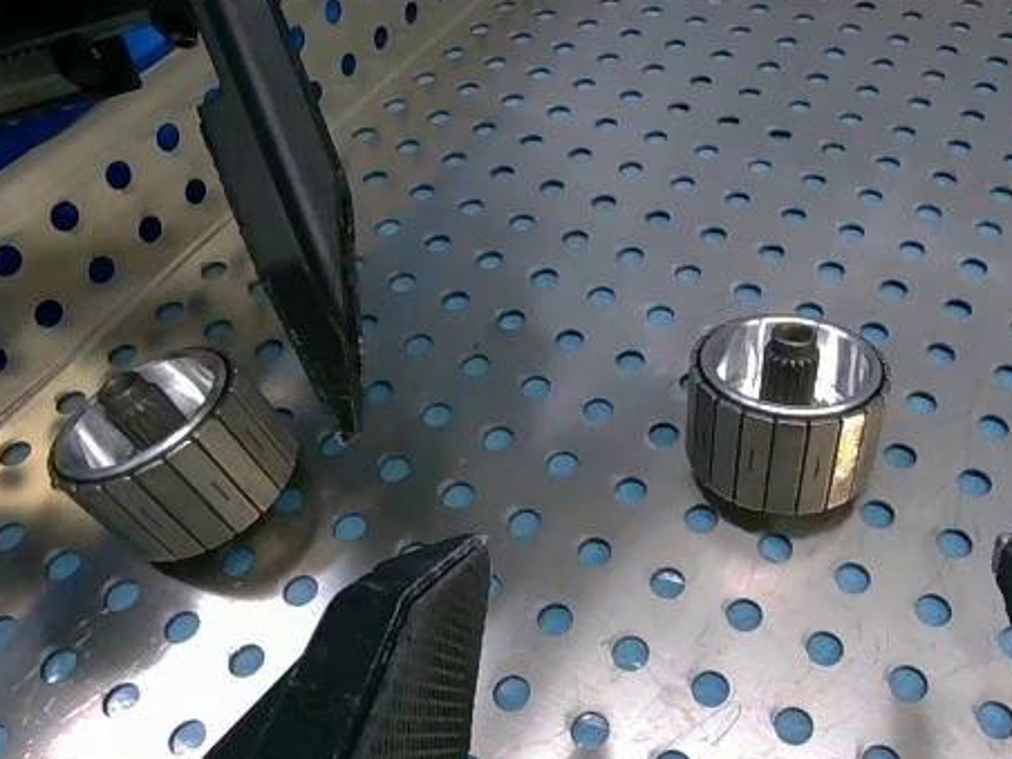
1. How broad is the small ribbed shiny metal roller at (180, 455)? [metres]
0.036
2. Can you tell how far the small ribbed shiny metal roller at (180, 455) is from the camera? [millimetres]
148
